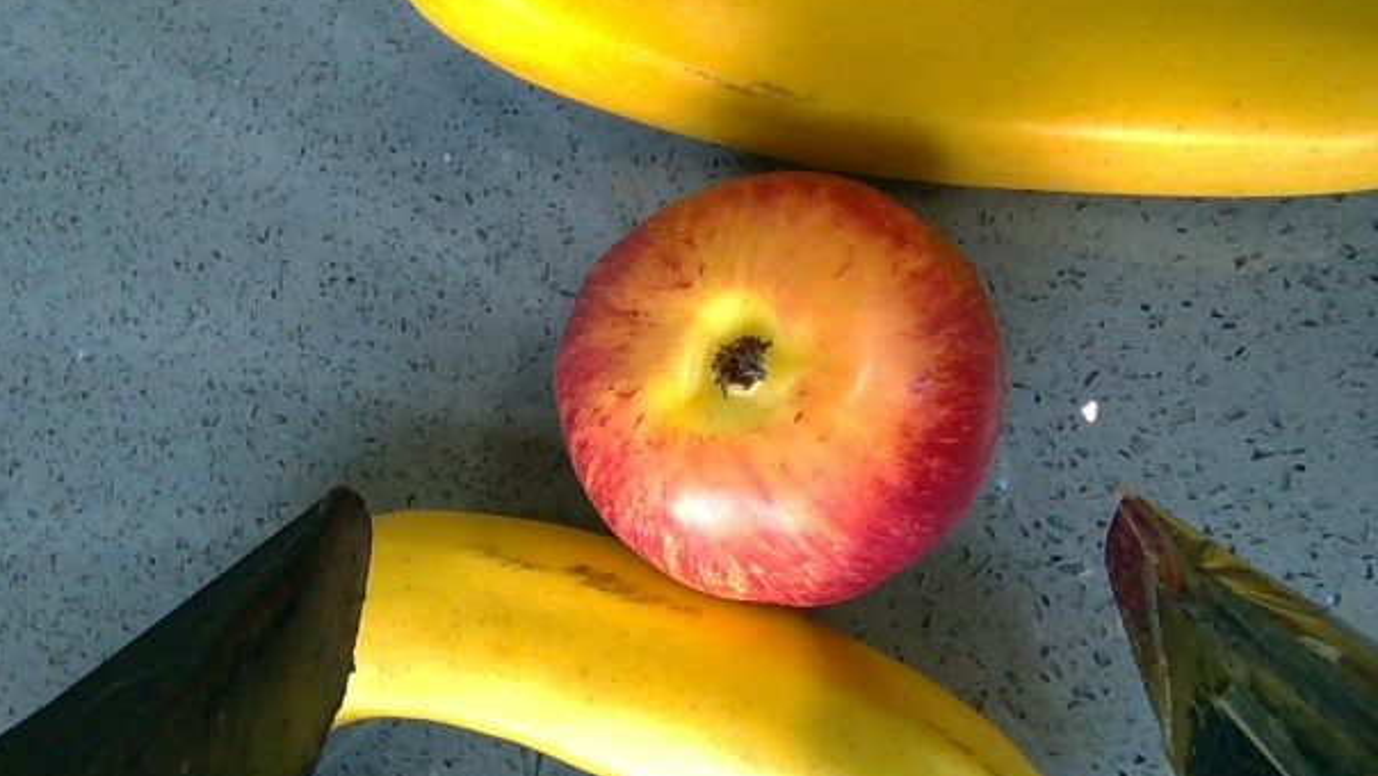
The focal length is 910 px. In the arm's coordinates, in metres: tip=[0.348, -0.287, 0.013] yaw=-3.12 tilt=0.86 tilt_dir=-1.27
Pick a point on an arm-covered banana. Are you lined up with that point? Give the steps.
Arm-covered banana: pixel (671, 672)
Spot straight below the gripper: (760, 537)
Gap right in the image: about -0.019 m
Gap up in the image: about -0.020 m
Image right, in the arm's axes = (cos(yaw), sin(yaw)) = (cos(-3.12), sin(-3.12)) = (-1.000, -0.022)
Image up, in the arm's axes = (-sin(yaw), cos(yaw)) = (0.022, -1.000)
Move = gap right * image right + gap up * image up = -0.019 * (-1.000, -0.022) + (-0.020) * (0.022, -1.000) = (0.019, 0.020) m
Target = tip + move = (0.348, -0.287) + (0.019, 0.020) = (0.367, -0.267) m
Distance to move = sqrt(0.019^2 + 0.020^2) = 0.028 m
Lined up (within 0.02 m)? 0.028 >= 0.02, so no
